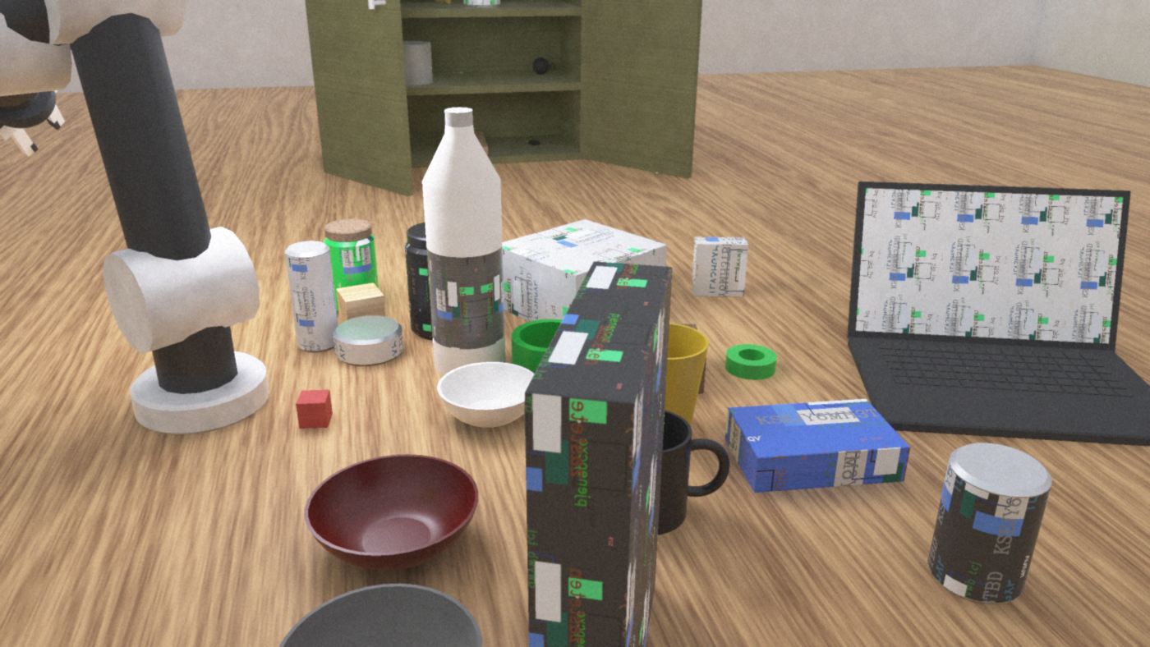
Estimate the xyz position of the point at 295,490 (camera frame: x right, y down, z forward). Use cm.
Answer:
(-26.8, 16.0, 84.1)

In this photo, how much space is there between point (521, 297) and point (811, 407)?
1.483 ft

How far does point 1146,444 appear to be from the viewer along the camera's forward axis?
36.34 inches

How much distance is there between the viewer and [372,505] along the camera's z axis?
0.80 metres

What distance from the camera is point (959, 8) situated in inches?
139.34

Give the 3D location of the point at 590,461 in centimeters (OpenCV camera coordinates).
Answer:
(0.8, 7.1, 44.8)

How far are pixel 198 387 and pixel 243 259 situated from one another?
146 mm

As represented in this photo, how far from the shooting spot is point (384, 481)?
0.81 m

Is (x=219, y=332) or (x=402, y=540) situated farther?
(x=219, y=332)

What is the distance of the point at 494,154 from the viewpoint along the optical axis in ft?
6.75

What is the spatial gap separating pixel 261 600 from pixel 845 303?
2.959ft

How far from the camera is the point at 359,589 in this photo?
2.138 feet

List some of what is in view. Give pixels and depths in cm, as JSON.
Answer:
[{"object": "bowl", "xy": [485, 392], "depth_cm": 100.3}]

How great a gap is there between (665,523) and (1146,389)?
0.64 m

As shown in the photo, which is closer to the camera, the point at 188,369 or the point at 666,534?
the point at 666,534

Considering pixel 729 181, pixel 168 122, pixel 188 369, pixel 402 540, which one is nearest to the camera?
pixel 402 540

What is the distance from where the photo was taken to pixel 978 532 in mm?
679

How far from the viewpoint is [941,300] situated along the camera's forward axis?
3.700ft
